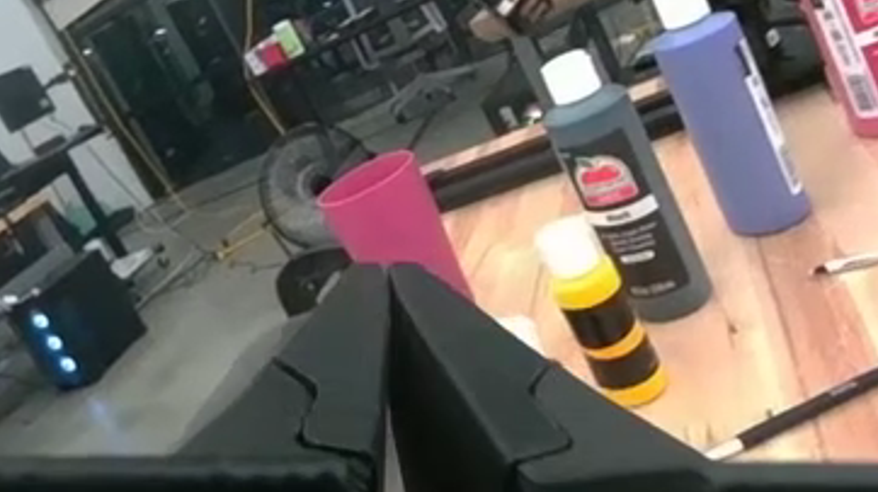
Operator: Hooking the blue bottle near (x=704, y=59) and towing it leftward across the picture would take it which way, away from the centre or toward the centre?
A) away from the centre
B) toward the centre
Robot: B
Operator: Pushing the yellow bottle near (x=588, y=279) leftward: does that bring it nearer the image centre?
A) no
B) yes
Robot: B
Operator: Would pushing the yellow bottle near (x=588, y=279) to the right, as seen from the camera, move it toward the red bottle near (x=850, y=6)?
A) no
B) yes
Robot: B
